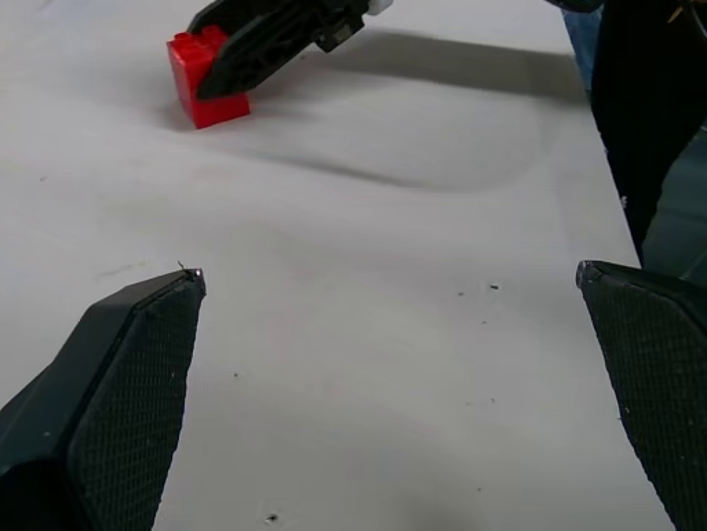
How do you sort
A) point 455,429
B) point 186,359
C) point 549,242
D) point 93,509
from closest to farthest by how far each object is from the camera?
1. point 93,509
2. point 186,359
3. point 455,429
4. point 549,242

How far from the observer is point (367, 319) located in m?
0.19

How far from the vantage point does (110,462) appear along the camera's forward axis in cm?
6.4

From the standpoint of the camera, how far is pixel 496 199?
0.798 ft

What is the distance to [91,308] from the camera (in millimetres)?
76

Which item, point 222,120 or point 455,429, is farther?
point 222,120

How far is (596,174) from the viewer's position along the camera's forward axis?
10.11 inches

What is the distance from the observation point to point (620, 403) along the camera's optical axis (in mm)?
89

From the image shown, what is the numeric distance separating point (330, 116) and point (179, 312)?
0.22 metres

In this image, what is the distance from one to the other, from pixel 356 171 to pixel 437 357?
0.11 metres

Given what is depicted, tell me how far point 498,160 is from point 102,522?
0.783 ft

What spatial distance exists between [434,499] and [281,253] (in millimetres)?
111

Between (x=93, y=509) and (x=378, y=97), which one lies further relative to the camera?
(x=378, y=97)

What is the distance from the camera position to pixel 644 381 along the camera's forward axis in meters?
0.08

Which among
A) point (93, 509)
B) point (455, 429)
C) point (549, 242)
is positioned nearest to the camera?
point (93, 509)

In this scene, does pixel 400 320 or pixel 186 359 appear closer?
pixel 186 359

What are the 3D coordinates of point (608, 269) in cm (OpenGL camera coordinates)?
(4.4, -0.1, -9.4)

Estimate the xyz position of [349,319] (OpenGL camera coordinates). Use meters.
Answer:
(-0.001, -0.019, -0.193)

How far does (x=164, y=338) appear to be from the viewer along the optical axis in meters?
0.08

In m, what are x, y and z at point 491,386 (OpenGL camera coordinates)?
(0.043, -0.038, -0.172)

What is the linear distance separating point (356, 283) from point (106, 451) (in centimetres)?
14.6

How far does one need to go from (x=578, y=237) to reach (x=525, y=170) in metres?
0.05

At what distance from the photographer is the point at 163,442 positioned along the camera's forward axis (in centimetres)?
8.0
